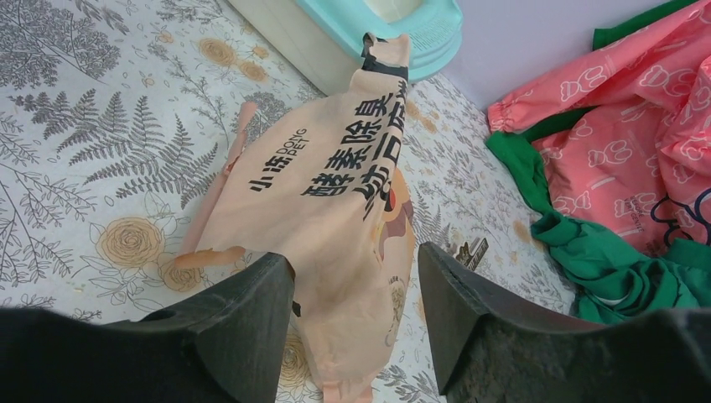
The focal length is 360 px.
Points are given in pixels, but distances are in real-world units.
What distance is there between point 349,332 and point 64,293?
0.604ft

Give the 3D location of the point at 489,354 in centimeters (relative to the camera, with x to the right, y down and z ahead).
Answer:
(2.5, 2.9, 7.1)

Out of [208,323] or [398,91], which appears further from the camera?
[398,91]

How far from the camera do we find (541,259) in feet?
1.86

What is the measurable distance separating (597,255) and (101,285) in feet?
1.97

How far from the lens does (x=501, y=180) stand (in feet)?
2.03

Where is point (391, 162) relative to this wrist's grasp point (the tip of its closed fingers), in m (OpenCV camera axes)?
(0.018, -0.040, 0.035)

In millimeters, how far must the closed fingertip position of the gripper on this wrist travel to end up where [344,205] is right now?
21

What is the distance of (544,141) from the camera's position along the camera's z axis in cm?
66.8

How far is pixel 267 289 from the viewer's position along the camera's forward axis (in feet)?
0.34

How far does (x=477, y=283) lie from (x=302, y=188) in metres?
0.11

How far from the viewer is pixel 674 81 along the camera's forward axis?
1.667 ft

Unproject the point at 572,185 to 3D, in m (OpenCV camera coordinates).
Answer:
(0.380, -0.037, 0.642)

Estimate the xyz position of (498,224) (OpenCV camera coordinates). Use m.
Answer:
(0.210, 0.028, 0.545)

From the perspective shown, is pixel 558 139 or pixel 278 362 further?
pixel 558 139

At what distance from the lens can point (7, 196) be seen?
0.763ft

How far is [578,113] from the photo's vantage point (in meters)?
0.65

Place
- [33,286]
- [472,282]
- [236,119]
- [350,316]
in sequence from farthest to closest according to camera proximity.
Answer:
[236,119] → [33,286] → [350,316] → [472,282]

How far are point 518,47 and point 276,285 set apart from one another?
0.69 m

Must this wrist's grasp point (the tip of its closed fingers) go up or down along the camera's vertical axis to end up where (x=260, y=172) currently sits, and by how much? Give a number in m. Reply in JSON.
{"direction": "up", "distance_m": 0.036}

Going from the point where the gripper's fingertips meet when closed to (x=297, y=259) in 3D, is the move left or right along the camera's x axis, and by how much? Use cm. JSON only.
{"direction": "left", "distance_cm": 2.3}

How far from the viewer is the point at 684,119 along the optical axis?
491 millimetres

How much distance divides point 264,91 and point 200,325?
14.91 inches

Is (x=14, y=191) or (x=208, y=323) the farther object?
(x=14, y=191)

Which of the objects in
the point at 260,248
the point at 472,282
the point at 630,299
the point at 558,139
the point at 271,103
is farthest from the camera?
the point at 558,139

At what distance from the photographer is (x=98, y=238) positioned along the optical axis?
0.25 m

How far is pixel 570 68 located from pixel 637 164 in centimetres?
19.6
